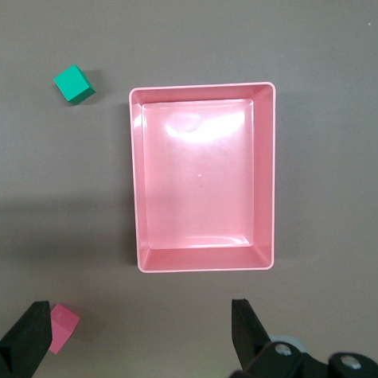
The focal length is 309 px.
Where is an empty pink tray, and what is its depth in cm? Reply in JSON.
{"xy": [203, 263], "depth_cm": 57.3}
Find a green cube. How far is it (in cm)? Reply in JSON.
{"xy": [73, 84], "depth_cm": 56.0}
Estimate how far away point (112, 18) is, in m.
0.587
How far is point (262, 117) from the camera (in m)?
0.555
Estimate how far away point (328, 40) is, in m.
0.577
